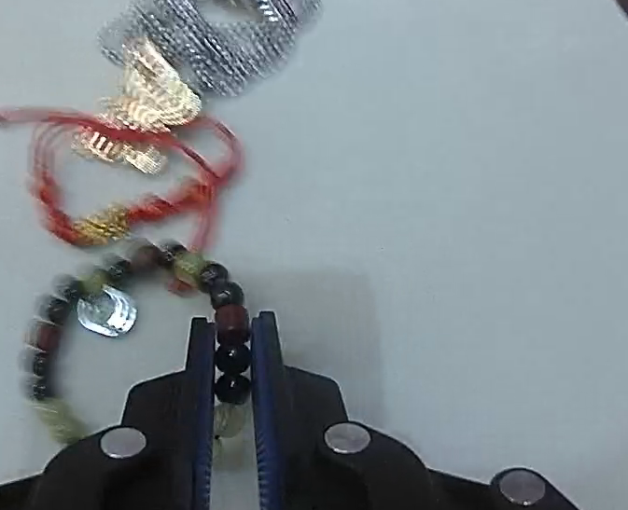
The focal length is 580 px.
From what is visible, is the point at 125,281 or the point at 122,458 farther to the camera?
the point at 125,281

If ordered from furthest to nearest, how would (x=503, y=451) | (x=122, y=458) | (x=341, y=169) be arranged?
(x=341, y=169)
(x=503, y=451)
(x=122, y=458)

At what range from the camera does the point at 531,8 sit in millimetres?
176

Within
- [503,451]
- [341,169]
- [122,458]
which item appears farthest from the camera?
[341,169]

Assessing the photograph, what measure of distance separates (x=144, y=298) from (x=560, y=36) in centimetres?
15.6

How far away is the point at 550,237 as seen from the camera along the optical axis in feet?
0.498

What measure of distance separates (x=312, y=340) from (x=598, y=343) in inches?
3.08

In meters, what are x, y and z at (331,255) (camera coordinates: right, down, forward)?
(0.005, 0.000, 0.154)

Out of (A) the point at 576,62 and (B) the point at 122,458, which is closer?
(B) the point at 122,458

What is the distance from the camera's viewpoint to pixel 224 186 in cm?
16.1

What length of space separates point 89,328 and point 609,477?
14.7cm

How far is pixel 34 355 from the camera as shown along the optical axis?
143 millimetres

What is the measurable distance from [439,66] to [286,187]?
62 mm

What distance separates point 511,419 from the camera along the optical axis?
138mm

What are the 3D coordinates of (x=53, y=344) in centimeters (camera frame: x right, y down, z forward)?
(-7.1, 2.6, 14.6)

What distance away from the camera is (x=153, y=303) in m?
0.152

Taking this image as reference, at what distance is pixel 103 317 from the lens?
0.150 m

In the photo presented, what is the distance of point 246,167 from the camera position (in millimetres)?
163

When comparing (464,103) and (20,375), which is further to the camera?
(464,103)

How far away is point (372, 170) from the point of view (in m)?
0.161

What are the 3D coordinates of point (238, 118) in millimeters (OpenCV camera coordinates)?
(-22, -41, 168)

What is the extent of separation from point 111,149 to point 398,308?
97 mm

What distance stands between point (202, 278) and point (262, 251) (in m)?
0.018
